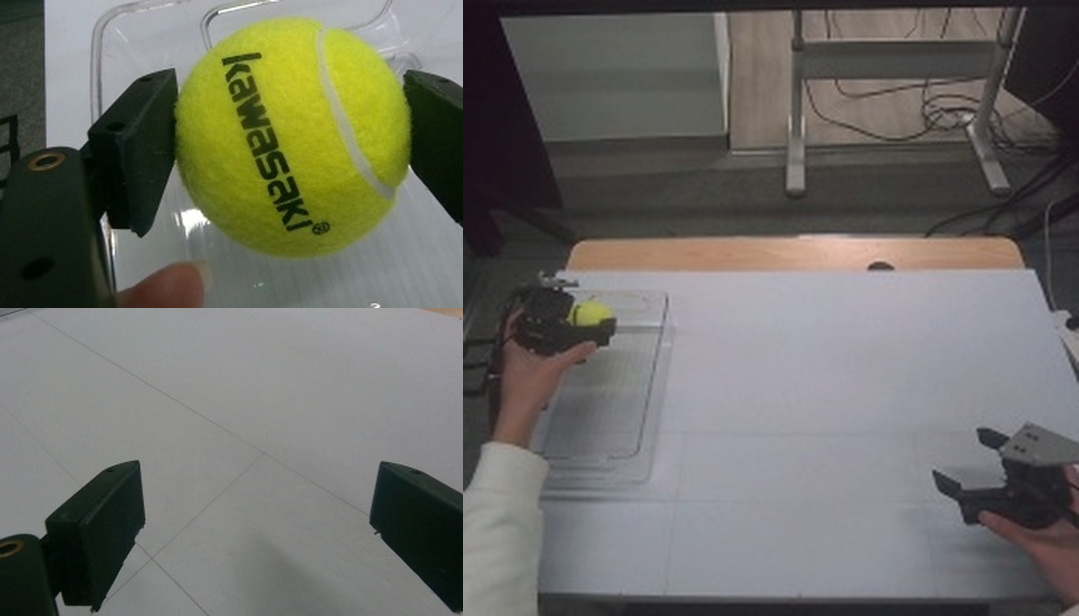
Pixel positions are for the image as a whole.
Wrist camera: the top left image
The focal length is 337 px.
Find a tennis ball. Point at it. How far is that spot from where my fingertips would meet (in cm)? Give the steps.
Where the fingertips would meet: pixel (282, 107), depth ≈ 10.8 cm
Tennis ball: pixel (291, 140), depth ≈ 8.2 cm
Ahead = object depth - fingertip depth = 8.2 - 10.8 = -2.6 cm
Right of the fingertips ≈ 0.1 cm
Down from the fingertips ≈ 0.9 cm
Total distance = √(ahead² + right² + down²) = √((-2.6)² + 0.1² + 0.9²) = 2.8 cm
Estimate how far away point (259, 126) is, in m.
0.082
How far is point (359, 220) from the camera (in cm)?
9.0
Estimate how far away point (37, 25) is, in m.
1.041
